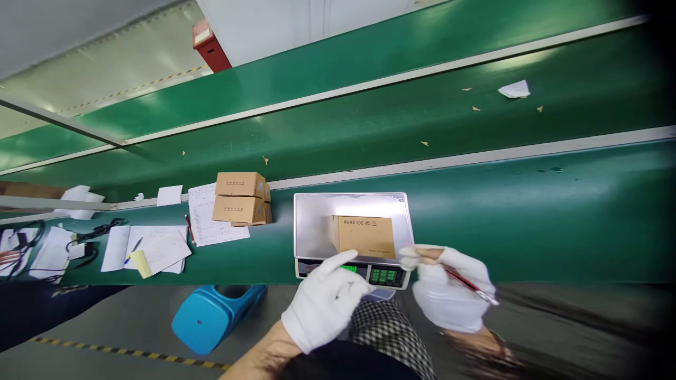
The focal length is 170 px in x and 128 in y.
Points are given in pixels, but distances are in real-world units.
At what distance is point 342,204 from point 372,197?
0.234ft

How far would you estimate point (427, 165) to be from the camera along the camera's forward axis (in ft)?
2.148

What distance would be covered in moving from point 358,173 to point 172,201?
28.35 inches

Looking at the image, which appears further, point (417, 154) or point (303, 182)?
point (417, 154)

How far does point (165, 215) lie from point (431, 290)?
800 mm

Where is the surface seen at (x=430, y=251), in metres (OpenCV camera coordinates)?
(0.100, 0.097, 0.254)

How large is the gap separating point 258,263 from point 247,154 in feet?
1.813

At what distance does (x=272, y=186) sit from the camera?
545mm

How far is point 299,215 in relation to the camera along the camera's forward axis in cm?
42.6

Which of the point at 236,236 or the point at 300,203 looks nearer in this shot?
the point at 300,203

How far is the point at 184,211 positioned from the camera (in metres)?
0.493

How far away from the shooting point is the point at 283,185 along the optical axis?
54.2cm

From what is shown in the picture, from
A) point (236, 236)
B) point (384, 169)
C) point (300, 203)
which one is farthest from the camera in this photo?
point (384, 169)

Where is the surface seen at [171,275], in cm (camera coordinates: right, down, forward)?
(-59.6, 43.5, 45.0)

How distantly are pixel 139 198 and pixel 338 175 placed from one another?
0.848 m

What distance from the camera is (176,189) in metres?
0.498

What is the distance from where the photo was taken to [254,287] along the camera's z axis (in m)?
0.930

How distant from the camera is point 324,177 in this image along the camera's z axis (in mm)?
587

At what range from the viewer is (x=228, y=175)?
0.377 metres

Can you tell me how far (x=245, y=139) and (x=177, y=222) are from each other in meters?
0.520

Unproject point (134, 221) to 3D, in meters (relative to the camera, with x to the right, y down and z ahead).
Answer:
(-0.826, 0.181, 0.449)

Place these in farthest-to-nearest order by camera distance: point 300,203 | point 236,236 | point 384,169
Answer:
1. point 384,169
2. point 236,236
3. point 300,203
